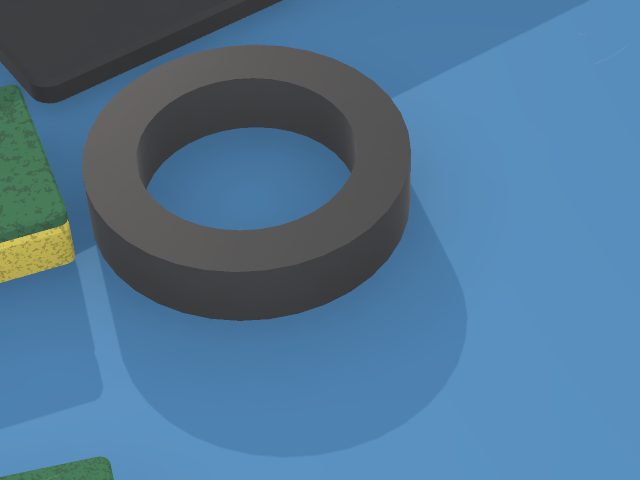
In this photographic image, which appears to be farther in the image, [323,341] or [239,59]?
[239,59]

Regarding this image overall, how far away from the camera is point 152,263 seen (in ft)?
1.838

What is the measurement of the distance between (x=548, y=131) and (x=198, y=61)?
0.130 metres

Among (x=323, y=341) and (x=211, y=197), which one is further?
(x=211, y=197)

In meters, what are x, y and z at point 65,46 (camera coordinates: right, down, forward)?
(-0.097, -0.073, 0.650)

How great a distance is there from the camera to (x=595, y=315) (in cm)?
56.6

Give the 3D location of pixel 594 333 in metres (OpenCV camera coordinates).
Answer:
(0.090, 0.031, 0.560)

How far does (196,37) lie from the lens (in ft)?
2.184

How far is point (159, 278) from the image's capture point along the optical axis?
0.564m

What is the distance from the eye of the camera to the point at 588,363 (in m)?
0.552

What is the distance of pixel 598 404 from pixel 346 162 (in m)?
0.135

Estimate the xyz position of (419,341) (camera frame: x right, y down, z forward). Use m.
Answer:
(0.033, 0.033, 0.560)

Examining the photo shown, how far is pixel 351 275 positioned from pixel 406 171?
0.135 feet

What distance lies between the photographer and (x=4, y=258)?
1.881 feet

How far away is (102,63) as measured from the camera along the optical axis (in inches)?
25.40

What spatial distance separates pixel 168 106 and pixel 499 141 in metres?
0.121

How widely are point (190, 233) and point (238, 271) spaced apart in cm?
2.4

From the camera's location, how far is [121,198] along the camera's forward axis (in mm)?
576

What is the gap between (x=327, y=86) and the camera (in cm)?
61.2

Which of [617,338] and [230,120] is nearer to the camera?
[617,338]
